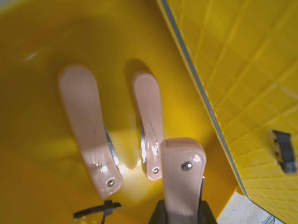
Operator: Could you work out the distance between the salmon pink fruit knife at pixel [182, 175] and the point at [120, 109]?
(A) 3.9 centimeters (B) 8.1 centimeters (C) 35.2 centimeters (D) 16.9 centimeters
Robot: (B) 8.1 centimeters
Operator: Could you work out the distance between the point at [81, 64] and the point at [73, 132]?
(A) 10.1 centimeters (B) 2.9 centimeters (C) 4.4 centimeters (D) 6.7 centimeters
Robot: (C) 4.4 centimeters
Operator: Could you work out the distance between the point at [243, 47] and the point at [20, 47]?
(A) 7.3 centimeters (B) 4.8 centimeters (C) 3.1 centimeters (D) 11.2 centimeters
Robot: (D) 11.2 centimeters
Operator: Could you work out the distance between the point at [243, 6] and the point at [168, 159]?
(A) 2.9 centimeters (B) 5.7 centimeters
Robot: (B) 5.7 centimeters
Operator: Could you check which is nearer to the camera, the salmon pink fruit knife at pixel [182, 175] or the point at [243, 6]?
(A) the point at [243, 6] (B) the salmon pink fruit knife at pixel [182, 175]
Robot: (A) the point at [243, 6]
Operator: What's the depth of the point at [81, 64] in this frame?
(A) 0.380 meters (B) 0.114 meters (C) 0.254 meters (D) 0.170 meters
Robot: (B) 0.114 meters
